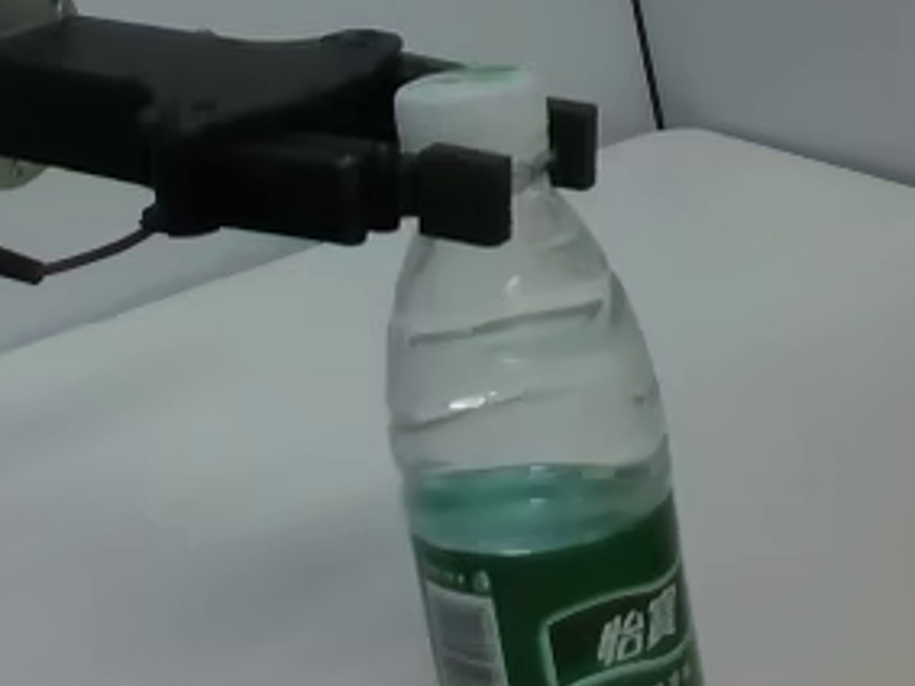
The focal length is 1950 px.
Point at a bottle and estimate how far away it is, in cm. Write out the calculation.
Pixel: (528, 435)
Edges: (407, 507), (667, 456)
Size in pixels = sqrt((667 - 407)^2 + (507 - 456)^2) = 265 px
Real size ≈ 5.6 cm
Distance = focal length * real size / size in pixels = 1950 * 5.6 / 265 = 41.2 cm
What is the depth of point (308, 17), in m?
0.964
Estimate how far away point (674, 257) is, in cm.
84.2
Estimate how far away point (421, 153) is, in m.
0.403
